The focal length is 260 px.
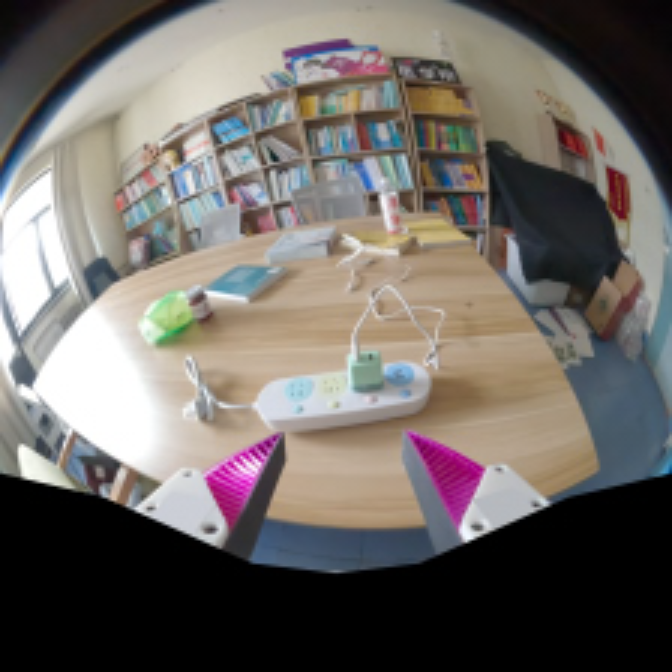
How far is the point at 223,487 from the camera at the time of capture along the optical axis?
0.285 ft

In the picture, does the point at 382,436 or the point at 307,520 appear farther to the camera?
the point at 382,436

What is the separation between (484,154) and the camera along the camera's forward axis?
60.70 inches

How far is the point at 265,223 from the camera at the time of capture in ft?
7.680

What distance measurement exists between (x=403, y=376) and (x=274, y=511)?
247mm

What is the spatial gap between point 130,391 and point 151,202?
3060 mm

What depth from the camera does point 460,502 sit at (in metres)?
0.072

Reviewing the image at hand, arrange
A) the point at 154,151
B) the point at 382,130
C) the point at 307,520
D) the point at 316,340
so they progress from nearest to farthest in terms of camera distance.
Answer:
1. the point at 307,520
2. the point at 316,340
3. the point at 382,130
4. the point at 154,151

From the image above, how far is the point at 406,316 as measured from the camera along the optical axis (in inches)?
20.04

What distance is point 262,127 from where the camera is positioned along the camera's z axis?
1699 millimetres

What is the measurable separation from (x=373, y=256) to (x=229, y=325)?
0.463m

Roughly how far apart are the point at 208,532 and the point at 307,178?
2.407m

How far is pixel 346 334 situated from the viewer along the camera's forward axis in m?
0.499

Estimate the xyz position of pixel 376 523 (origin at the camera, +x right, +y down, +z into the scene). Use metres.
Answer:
(0.044, 0.205, 0.229)

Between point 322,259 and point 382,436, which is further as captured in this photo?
point 322,259

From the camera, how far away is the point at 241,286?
745 millimetres

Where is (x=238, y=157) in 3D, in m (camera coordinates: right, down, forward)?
(-0.913, -1.657, 1.896)

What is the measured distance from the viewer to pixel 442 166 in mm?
1757

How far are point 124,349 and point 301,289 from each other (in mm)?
635

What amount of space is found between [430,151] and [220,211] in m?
2.015

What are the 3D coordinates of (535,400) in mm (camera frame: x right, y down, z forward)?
(294, 96, 294)

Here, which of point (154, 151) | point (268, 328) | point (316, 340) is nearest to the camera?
point (316, 340)

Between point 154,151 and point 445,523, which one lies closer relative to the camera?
point 445,523
